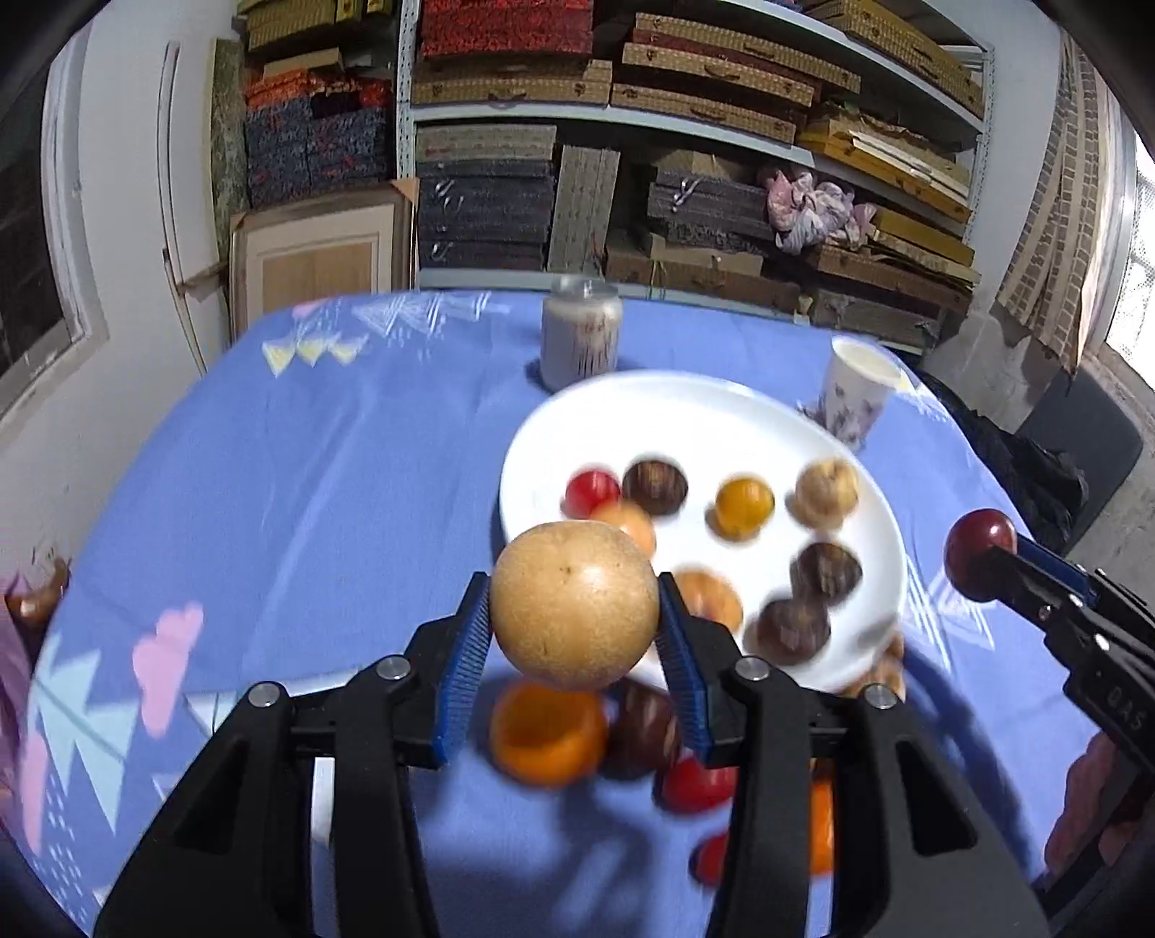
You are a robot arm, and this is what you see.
Turn this picture through a half turn: is the paper cup then on the right or left of it?
Answer:
Left
If the jar slides right in the image, does the sideways gap between it and the paper cup get smaller?
Answer:
Yes
With equal real widths, which would appear wider in the image: the paper cup or the round tan fruit at 574,603?
Answer:
The round tan fruit
If depth is the z coordinate along the optical axis, pointing away from the lens, is the depth of the round tan fruit at 574,603 lower than that of the paper cup?
Answer:
Yes
